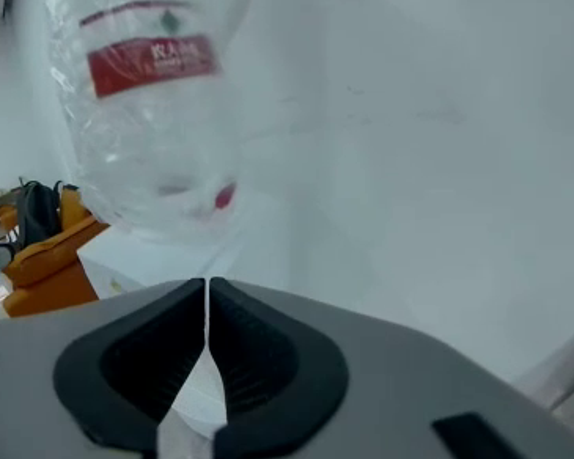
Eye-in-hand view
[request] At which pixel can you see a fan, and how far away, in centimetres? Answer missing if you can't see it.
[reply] missing
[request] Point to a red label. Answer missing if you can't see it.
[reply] (154,66)
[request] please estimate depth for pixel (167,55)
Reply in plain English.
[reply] About 20.5 cm.
